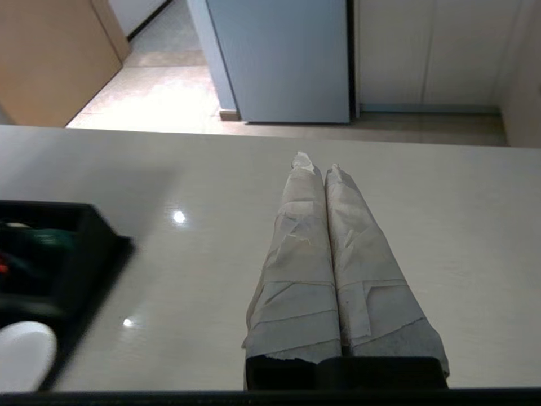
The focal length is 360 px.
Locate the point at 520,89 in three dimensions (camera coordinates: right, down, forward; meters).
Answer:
(0.980, -0.442, 1.363)

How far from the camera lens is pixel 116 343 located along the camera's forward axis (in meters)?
0.435

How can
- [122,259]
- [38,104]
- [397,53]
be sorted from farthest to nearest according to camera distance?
[38,104], [397,53], [122,259]

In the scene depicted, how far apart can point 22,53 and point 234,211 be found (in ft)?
7.209

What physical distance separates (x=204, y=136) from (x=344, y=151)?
26.1 cm

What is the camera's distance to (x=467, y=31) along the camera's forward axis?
1482 mm

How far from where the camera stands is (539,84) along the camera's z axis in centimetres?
118.2

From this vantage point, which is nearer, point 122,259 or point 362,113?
point 122,259

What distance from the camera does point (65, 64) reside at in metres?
2.346

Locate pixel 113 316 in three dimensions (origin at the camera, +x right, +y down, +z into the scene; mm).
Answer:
(-193, 140, 461)

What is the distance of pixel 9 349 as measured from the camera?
1.470ft

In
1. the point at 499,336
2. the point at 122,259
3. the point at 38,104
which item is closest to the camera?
the point at 499,336

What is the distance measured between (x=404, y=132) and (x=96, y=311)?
1.631 meters

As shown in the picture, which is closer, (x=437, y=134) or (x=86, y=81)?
(x=437, y=134)

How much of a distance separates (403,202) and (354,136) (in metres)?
1.385

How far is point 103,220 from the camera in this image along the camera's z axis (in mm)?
490

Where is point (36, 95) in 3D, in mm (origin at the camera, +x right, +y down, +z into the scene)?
(-1345, -624, 2190)

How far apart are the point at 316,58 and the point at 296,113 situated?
0.328 metres

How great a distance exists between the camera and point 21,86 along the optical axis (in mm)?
2100

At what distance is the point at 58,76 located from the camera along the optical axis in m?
2.304

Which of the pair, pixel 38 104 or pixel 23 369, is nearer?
pixel 23 369

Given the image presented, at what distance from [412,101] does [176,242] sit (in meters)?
1.632

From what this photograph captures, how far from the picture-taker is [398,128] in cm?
178.4
